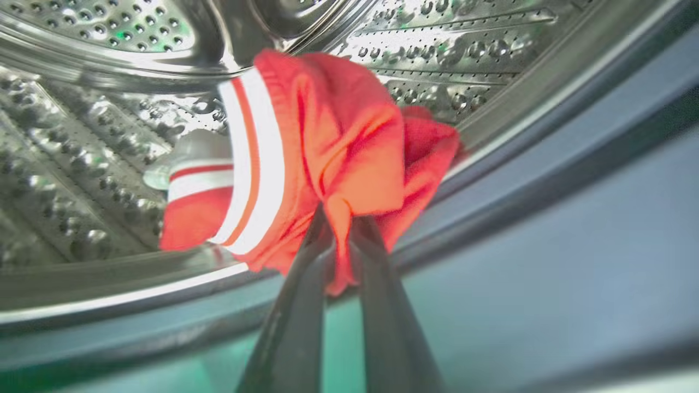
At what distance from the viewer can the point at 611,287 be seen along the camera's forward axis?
3.27 inches

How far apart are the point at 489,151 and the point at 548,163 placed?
24mm

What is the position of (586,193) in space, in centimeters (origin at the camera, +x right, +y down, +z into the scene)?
(8.5, 0.2, 9.4)

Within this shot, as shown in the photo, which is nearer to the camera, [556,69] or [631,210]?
[631,210]

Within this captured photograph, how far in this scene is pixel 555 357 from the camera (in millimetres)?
90

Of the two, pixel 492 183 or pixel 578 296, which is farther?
pixel 492 183

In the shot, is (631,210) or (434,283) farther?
(434,283)

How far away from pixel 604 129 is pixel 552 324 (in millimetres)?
71

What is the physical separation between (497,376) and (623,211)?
0.072 m

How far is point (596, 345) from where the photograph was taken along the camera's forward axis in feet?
0.276

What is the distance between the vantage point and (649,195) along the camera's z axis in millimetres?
79

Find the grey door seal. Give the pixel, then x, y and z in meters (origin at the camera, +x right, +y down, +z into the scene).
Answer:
(546, 180), at (0.078, -0.003, 0.104)

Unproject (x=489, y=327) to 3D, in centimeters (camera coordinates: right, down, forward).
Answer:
(5.5, 5.4, 10.4)

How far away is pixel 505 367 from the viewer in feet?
0.320

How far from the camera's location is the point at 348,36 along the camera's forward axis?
1.146 feet

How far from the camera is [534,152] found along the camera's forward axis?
0.109 meters

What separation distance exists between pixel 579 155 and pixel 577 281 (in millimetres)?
45

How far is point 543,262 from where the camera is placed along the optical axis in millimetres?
98
